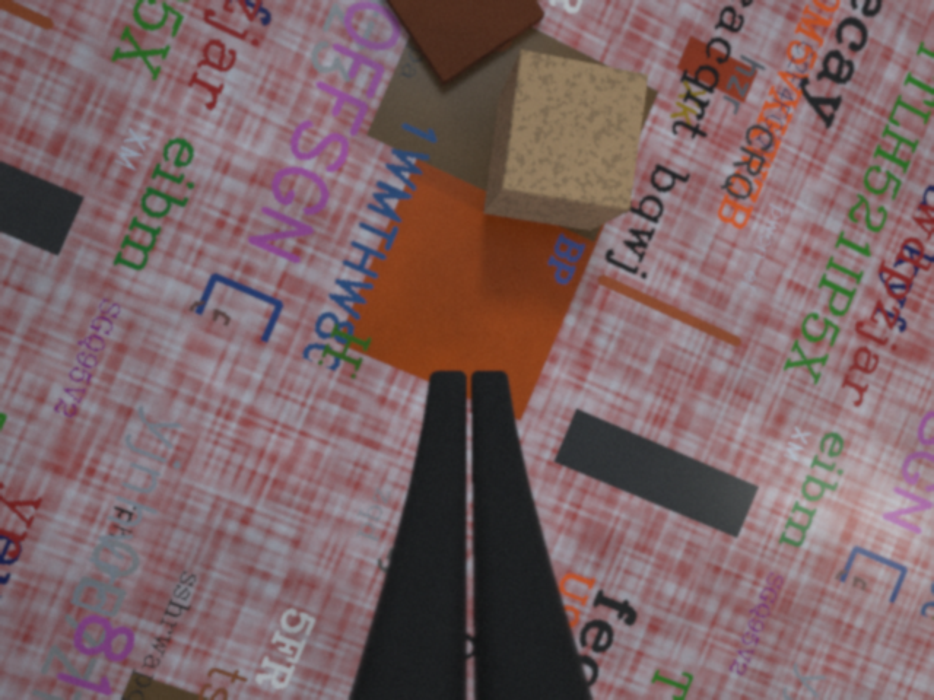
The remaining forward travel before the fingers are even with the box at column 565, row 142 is 197 millimetres.
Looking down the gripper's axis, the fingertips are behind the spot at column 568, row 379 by 197 millimetres.
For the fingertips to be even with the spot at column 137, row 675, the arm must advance 102 millimetres.
